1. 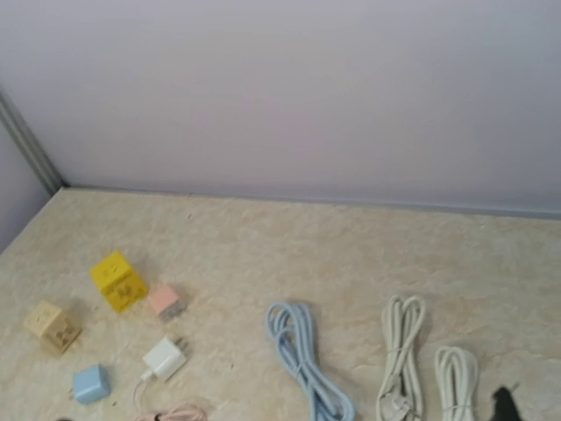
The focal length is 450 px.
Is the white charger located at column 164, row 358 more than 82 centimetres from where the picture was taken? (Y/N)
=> N.
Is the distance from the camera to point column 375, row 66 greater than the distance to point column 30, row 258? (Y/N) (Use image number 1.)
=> N.
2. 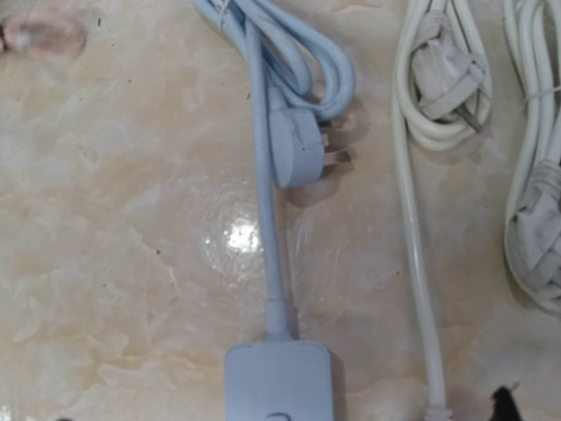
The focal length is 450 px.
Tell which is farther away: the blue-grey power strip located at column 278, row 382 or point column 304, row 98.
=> Point column 304, row 98.
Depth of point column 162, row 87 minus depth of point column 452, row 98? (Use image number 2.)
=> 6.9 centimetres.
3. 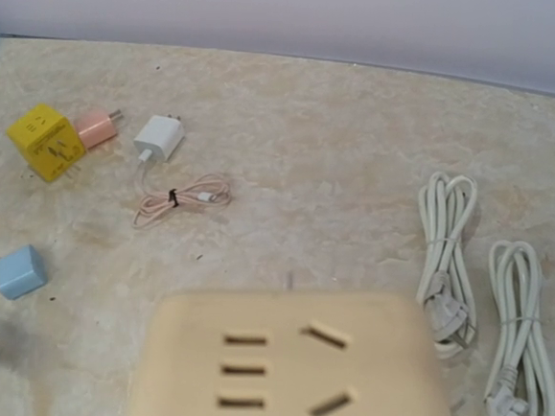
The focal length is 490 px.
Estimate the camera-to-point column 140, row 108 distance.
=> 60.2 centimetres.
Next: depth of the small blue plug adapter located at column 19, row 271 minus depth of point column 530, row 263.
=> 7.5 centimetres.
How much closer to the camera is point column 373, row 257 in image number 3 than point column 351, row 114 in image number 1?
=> 19.3 centimetres.
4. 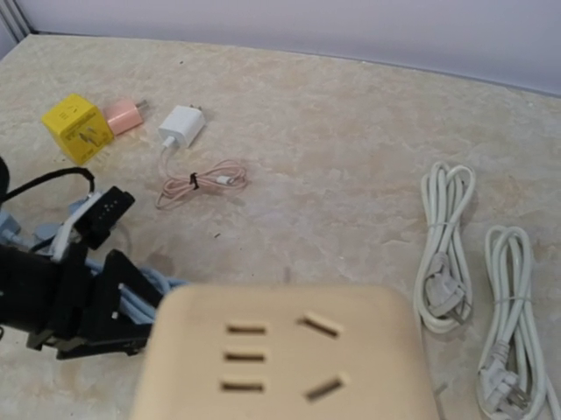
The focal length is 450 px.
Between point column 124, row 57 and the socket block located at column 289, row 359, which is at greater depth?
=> Point column 124, row 57.
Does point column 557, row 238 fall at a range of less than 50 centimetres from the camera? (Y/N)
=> Y.
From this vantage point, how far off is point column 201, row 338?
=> 7.9 centimetres.
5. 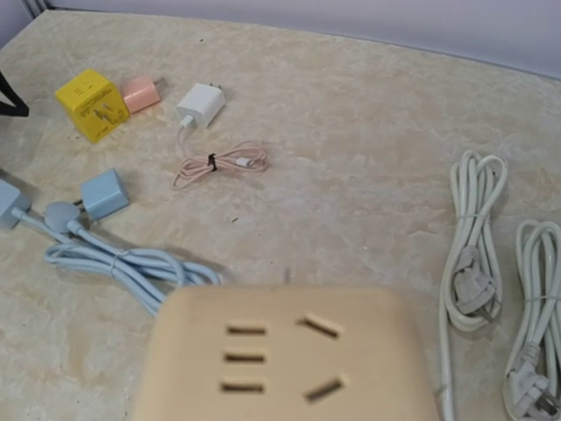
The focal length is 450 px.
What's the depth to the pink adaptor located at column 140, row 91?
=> 53.2 centimetres.
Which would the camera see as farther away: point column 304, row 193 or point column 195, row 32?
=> Point column 195, row 32.
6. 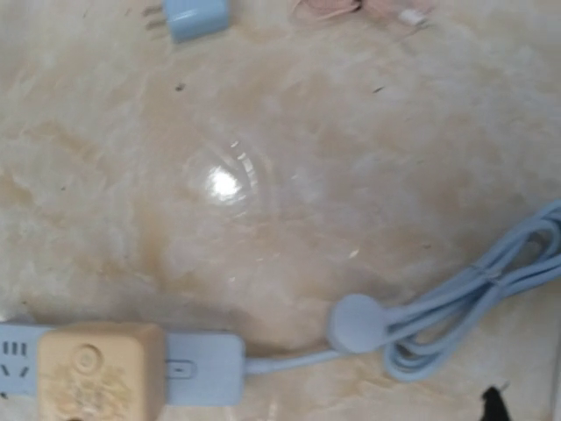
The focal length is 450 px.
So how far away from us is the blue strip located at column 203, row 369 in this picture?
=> 25.6 centimetres.
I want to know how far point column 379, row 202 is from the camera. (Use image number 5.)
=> 41.9 centimetres.
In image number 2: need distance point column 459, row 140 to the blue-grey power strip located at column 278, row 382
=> 13.7 centimetres.
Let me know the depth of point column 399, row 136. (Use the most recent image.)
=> 31.4 centimetres.
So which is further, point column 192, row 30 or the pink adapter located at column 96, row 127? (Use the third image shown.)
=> Point column 192, row 30.
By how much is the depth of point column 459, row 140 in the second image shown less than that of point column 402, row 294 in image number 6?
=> 9.6 centimetres.
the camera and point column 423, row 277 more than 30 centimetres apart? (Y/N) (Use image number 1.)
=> Y.
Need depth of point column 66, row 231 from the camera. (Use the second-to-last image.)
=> 42.4 centimetres.
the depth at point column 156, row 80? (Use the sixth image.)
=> 30.8 centimetres.
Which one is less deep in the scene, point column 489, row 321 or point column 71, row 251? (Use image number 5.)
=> Point column 489, row 321.
